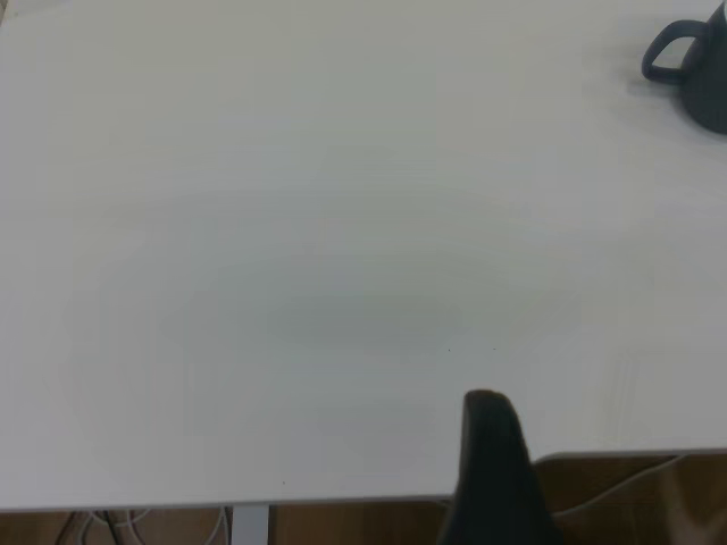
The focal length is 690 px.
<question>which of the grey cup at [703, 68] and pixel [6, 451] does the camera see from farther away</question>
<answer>the grey cup at [703, 68]</answer>
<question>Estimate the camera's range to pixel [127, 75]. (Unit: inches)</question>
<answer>24.1 inches</answer>
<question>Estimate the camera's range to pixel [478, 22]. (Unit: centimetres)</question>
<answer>64.0 centimetres</answer>
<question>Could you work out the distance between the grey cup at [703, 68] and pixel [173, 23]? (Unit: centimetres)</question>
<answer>45.4 centimetres</answer>
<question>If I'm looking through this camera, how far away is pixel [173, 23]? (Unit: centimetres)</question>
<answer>64.1 centimetres</answer>
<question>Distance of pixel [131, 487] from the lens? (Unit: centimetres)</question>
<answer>45.4 centimetres</answer>
